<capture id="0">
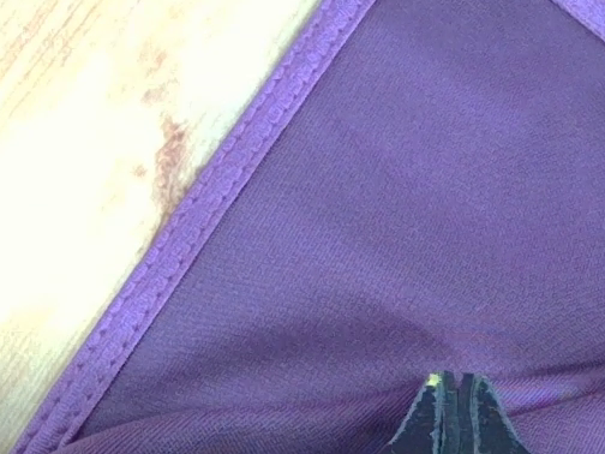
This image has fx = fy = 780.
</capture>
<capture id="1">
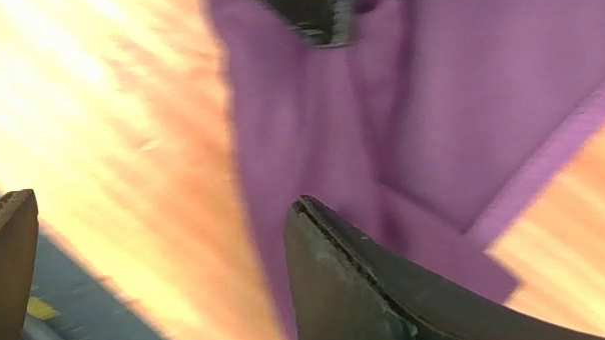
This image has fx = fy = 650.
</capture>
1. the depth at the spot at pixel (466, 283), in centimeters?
around 20.6 cm
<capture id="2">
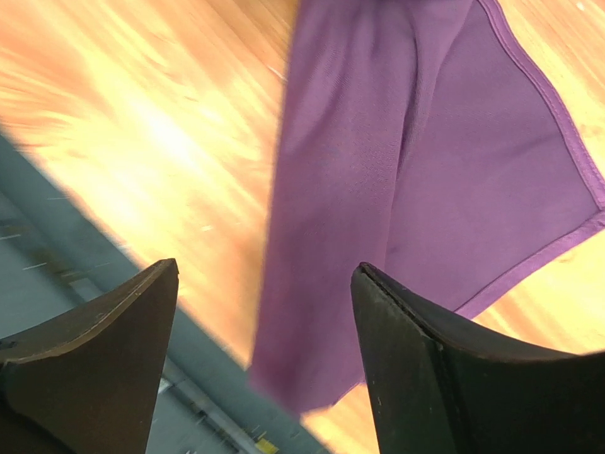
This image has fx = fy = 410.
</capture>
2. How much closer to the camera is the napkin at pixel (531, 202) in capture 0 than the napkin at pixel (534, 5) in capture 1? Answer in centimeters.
4.6 cm
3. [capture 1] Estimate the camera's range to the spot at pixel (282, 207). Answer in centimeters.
around 20.8 cm
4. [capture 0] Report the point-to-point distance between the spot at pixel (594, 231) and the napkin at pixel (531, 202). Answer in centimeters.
around 1.6 cm
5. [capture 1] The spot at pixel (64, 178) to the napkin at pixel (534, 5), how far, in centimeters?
around 15.3 cm
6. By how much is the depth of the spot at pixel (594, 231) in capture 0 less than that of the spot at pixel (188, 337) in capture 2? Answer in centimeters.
5.9 cm
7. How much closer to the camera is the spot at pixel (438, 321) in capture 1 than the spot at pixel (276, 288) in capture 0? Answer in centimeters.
6.7 cm
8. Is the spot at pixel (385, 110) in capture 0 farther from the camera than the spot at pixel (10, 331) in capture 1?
yes
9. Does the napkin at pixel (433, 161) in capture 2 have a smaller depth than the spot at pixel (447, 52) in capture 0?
no
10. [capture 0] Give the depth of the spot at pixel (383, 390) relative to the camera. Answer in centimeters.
around 14.7 cm
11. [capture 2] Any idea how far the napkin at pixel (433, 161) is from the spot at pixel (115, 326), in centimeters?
around 17.6 cm
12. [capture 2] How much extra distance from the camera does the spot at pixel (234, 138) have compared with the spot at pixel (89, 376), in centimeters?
around 12.7 cm
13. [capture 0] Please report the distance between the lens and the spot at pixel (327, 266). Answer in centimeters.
around 15.0 cm
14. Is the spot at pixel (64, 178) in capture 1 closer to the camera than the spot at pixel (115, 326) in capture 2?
no
